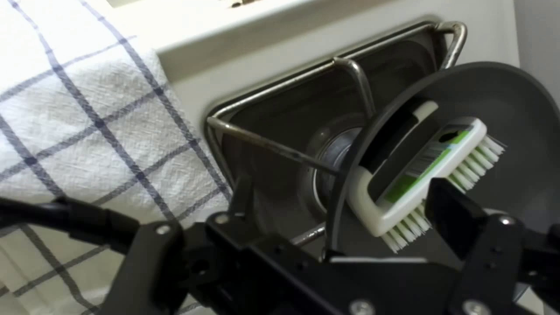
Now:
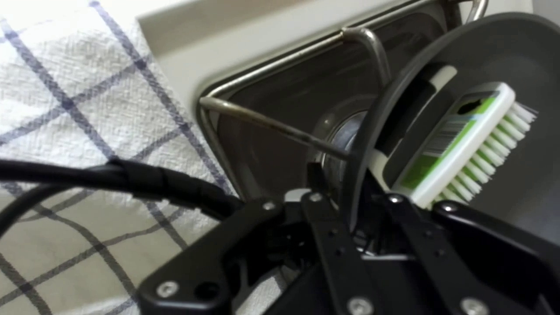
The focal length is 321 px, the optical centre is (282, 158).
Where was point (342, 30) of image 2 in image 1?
[333, 59]
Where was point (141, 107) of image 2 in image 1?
[158, 126]
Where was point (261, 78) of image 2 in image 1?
[261, 101]
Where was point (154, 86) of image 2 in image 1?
[169, 109]
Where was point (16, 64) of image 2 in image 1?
[61, 91]
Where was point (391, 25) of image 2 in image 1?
[382, 52]
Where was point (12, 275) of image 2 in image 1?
[49, 259]
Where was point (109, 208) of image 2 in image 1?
[129, 209]
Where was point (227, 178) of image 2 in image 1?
[229, 185]
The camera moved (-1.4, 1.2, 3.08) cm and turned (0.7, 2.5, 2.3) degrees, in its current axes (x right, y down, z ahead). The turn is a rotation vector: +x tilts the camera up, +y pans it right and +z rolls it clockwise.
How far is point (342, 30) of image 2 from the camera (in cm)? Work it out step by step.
Same point in image 1: (333, 59)
Lens distortion: small
Without the rotation = (333, 59) rotated by (-0.7, -2.5, -2.3) degrees = (315, 62)
Shift in y = 62 - 30 = 32 px
Pixels from centre = 62 - 158 = -96 px
Depth = (focal length * move down - pixels from centre * move ahead) / shift = (321 * 1.2 - (-96) * 3.08) / 32 = (385.2 - (-295.68)) / 32 = 680.88 / 32 = 21.3 cm
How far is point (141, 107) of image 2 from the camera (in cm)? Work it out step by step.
Same point in image 1: (158, 126)
Lens distortion: small
Without the rotation = (158, 126) rotated by (-0.7, -2.5, -2.3) degrees = (141, 135)
Shift in y = 135 - 107 = 28 px
Pixels from centre = 135 - 158 = -23 px
Depth = (focal length * move down - pixels from centre * move ahead) / shift = (321 * 1.2 - (-23) * 3.08) / 28 = (385.2 - (-70.84)) / 28 = 456.04 / 28 = 16.3 cm
